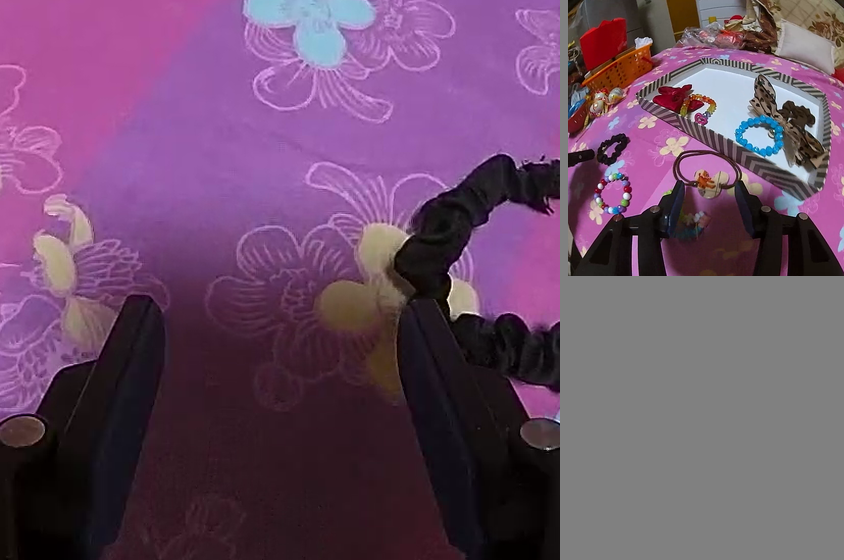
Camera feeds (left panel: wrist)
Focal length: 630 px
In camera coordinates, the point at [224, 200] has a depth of 0.15 m.
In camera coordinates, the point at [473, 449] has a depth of 0.08 m.
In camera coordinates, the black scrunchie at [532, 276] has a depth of 0.15 m.
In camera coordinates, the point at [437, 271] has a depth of 0.14 m.
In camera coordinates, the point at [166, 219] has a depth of 0.15 m.
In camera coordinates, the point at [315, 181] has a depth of 0.16 m.
